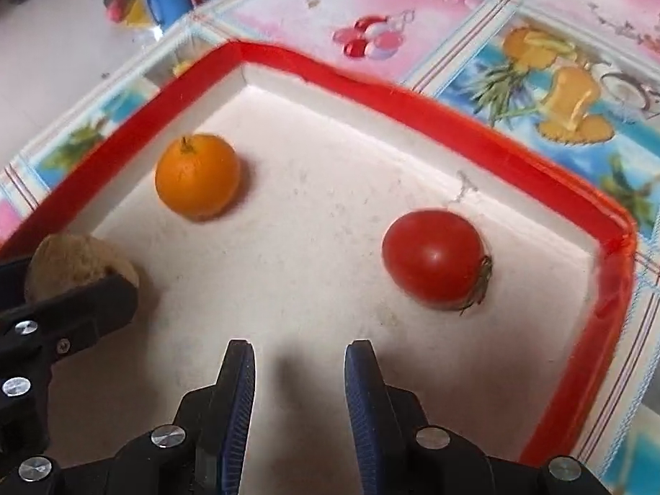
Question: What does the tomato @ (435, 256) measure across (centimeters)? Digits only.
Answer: 3.1

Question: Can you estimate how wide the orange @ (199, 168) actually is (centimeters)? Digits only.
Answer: 3.3

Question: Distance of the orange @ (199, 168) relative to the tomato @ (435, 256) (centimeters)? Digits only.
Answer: 9.1

